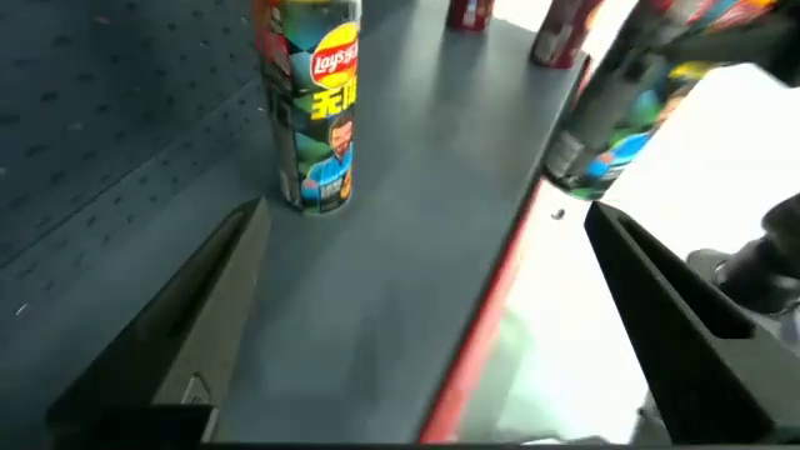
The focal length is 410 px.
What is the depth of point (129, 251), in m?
0.340
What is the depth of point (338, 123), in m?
0.298
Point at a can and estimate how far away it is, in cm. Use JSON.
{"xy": [306, 29], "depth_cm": 22.7}
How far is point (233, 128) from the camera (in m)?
0.403
